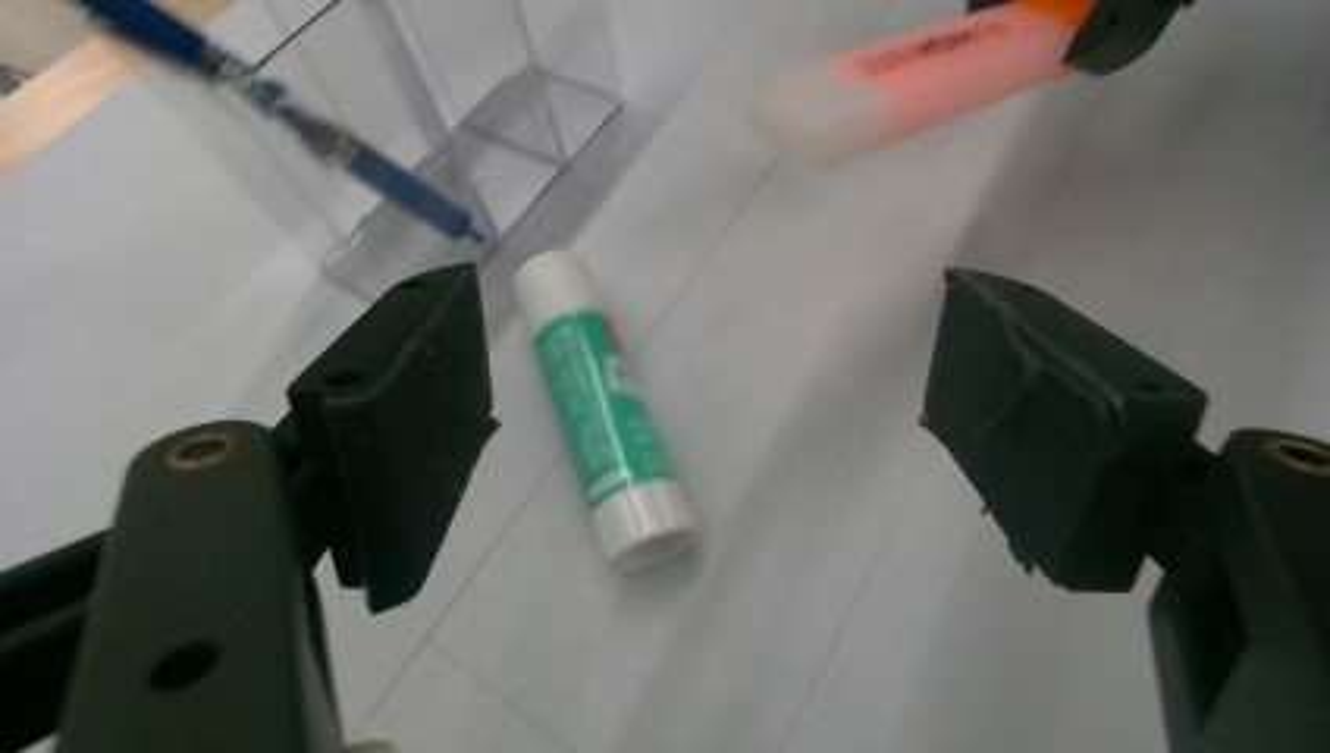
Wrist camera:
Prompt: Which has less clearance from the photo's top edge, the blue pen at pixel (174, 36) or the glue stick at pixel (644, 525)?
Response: the blue pen

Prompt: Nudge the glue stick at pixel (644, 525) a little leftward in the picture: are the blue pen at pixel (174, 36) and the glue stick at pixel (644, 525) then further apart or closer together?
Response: closer together

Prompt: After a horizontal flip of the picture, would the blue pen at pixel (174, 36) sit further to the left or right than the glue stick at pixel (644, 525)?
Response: right

